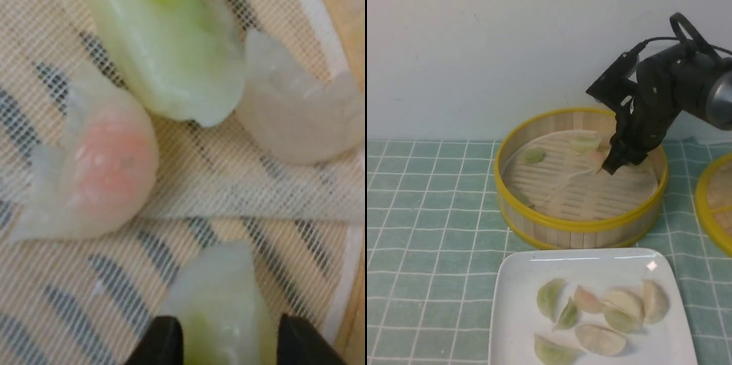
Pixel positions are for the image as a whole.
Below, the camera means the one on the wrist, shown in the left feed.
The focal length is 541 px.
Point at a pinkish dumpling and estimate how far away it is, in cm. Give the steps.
Pixel: (103, 166)
Endpoints: (56, 238), (133, 98)
Size in pixels = sqrt((133 - 56)**2 + (238 - 98)**2) = 160 px
True size ~ 4.0 cm
Depth = focal length * true size / size in pixels = 541 * 4.0 / 160 = 13.5 cm
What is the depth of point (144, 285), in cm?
14.4
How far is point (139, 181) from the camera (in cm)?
13.5
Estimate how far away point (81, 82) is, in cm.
13.7
